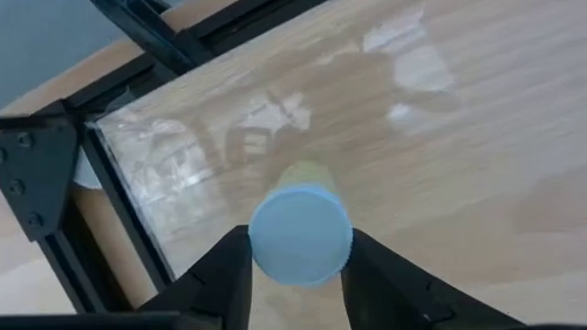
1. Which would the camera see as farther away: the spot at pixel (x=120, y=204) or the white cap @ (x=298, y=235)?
the spot at pixel (x=120, y=204)
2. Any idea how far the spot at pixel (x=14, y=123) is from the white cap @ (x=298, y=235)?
9.8 centimetres
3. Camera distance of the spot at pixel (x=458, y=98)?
14.5 centimetres
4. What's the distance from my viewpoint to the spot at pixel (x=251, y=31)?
16.7 centimetres
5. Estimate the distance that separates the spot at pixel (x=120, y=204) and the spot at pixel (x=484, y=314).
17.6 centimetres
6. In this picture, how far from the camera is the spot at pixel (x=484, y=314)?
6.2 centimetres
